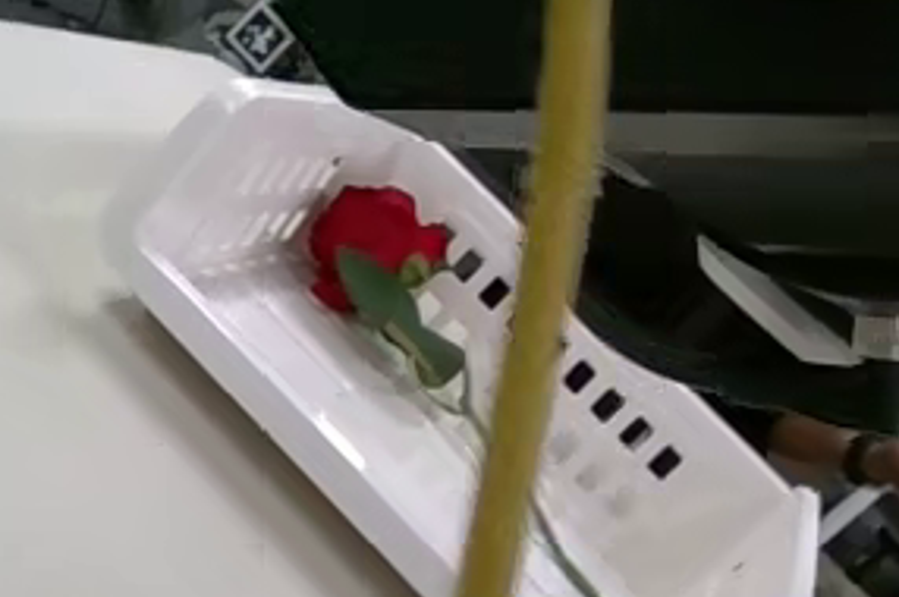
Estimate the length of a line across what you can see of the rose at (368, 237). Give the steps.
Physical size ≈ 5.5 cm
Endpoints: (343, 188), (384, 266)
Apparent size = √((384 - 343)² + (266 - 188)²) = 88 px
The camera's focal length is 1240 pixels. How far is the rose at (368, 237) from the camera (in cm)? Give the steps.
Distance = focal length × physical size / apparent size = 1240 × 5.5 / 88 = 77.5 cm
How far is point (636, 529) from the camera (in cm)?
76.9
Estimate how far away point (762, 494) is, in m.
0.75
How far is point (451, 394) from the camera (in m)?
0.76
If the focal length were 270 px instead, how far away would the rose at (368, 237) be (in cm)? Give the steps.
Distance = focal length × physical size / apparent size = 270 × 5.5 / 88 = 16.9 cm
